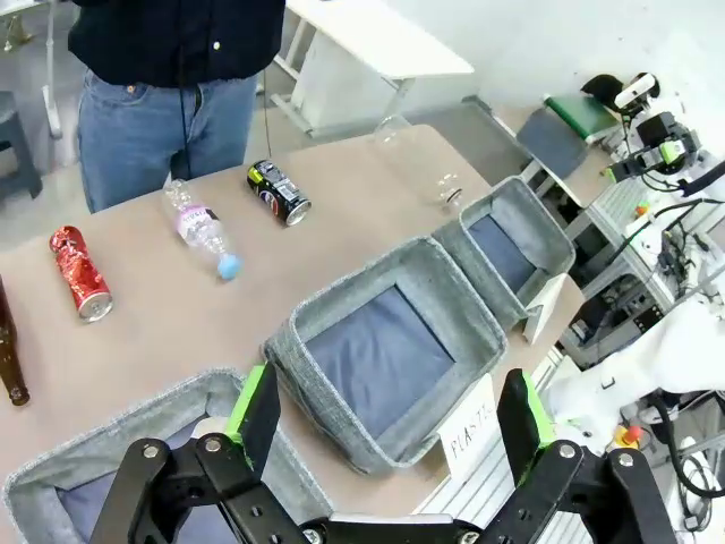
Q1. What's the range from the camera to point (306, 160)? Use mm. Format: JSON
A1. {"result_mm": 709}

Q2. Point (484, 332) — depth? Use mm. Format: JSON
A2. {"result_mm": 603}

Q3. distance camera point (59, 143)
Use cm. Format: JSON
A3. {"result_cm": 124.0}

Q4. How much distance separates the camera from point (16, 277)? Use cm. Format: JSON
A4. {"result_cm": 39.3}

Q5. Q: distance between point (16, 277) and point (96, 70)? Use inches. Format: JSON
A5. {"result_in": 11.3}

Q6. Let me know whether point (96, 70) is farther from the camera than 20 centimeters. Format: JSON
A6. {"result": true}

